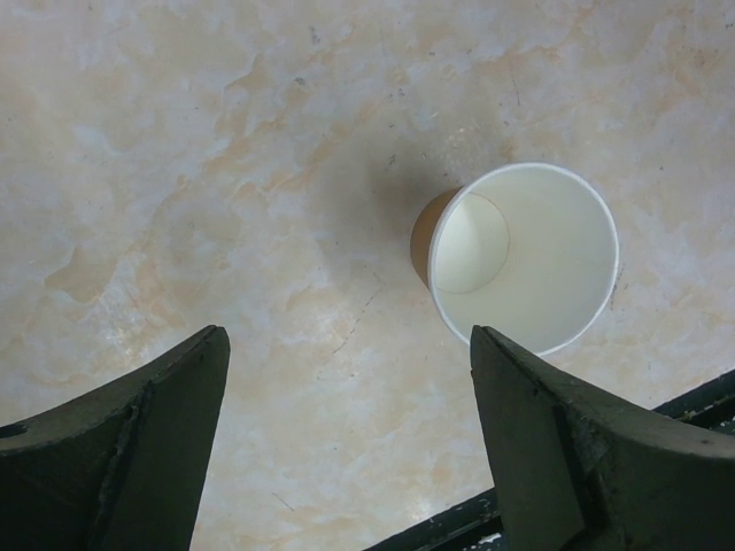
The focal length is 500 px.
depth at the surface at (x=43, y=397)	0.285 meters
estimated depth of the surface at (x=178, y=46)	0.265 meters
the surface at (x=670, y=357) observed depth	0.349 meters
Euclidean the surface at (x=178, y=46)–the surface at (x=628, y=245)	0.300 meters
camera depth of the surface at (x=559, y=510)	0.088 meters
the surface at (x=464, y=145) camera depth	0.300 meters
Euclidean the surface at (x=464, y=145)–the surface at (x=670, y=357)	0.209 meters
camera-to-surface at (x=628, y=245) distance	0.329 meters
